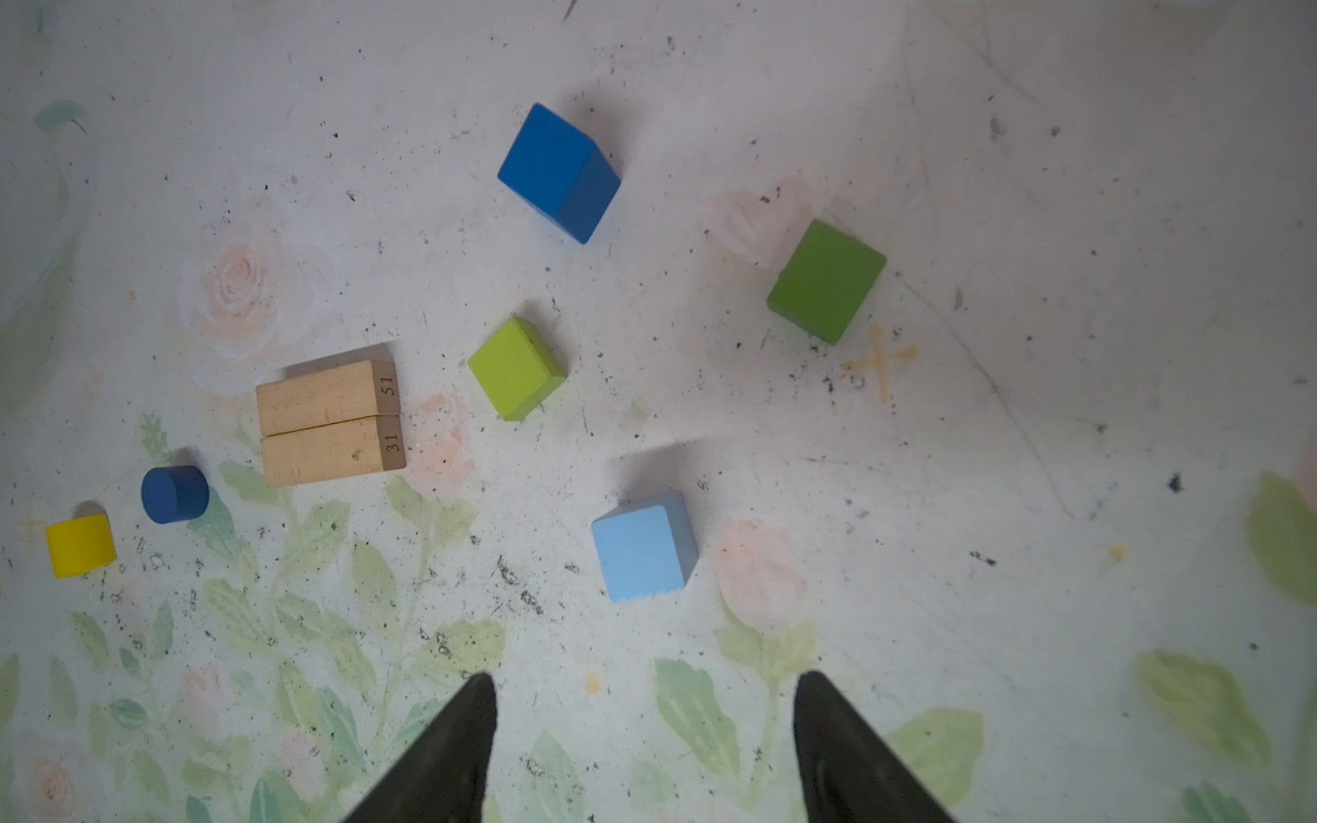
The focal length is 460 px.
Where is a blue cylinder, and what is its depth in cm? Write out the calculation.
Position in the image: (175, 490)
Opposite edges: (172, 466), (177, 521)
Size in the image = sqrt((177 - 172)^2 + (521 - 466)^2) = 55 px
Actual size ≈ 2.9 cm
Distance = focal length * actual size / size in the image = 460 * 2.9 / 55 = 24.3 cm
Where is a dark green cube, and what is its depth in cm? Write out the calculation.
Position in the image: (825, 281)
Opposite edges: (789, 260), (861, 302)
Size in the image = sqrt((861 - 789)^2 + (302 - 260)^2) = 83 px
Actual size ≈ 2.8 cm
Distance = focal length * actual size / size in the image = 460 * 2.8 / 83 = 15.5 cm
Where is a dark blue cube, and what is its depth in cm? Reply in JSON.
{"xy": [555, 169], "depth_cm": 17.0}
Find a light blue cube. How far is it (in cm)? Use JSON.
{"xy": [647, 550], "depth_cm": 16.6}
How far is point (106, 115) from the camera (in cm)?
27.9
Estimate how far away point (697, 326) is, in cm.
18.8
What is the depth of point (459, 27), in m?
0.212
